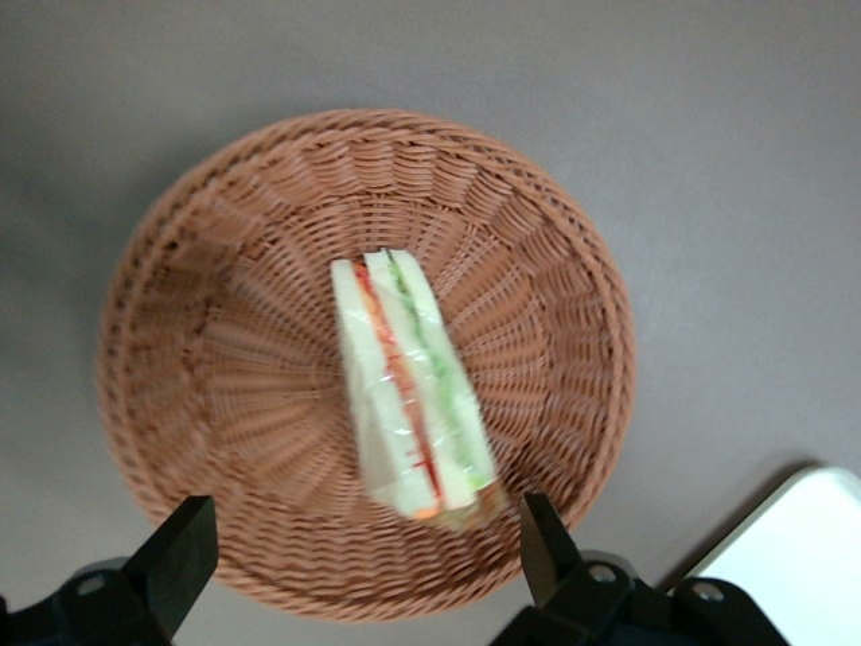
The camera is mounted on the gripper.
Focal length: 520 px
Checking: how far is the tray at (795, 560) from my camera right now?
40.0 cm
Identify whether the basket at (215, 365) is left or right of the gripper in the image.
left
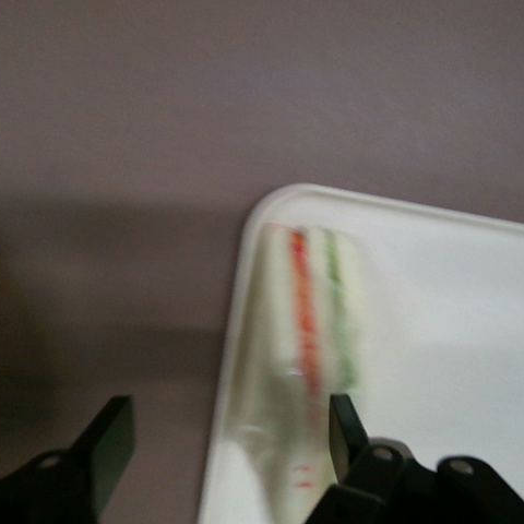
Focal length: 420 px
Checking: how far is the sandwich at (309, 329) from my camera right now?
22.0 cm
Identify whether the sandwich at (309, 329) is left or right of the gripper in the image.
right
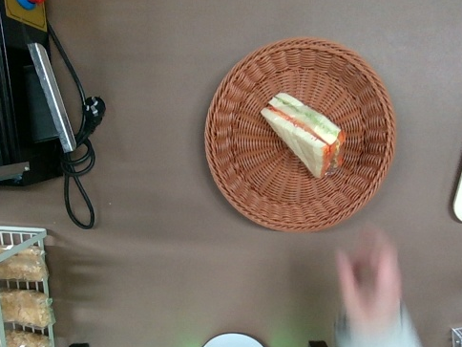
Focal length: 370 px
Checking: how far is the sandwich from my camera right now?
52.3 cm
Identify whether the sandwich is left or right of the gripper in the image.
right
